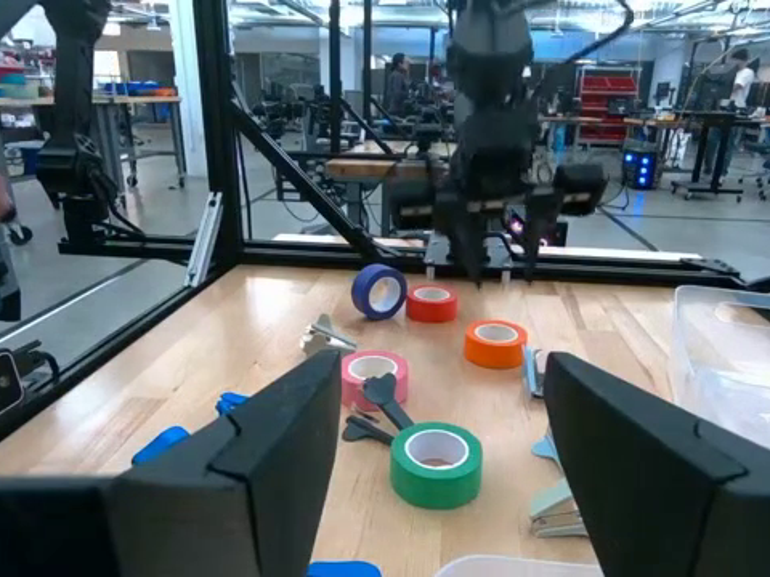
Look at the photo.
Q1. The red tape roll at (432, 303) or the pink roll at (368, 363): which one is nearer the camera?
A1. the pink roll

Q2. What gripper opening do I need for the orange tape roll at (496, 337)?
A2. roughly 55mm

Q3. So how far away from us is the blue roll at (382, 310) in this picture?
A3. roughly 596mm

